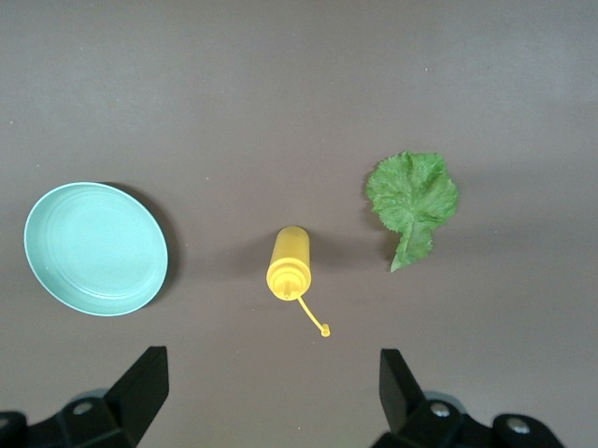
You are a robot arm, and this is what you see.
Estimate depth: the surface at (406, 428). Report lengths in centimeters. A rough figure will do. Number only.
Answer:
10
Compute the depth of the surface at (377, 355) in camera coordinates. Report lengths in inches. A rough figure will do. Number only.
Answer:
22
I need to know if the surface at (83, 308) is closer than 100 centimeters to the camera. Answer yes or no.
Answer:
yes
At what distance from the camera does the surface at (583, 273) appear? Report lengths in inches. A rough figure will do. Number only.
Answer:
21
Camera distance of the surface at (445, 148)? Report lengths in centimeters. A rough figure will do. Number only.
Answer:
48
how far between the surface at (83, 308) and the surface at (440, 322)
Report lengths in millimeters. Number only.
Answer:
532
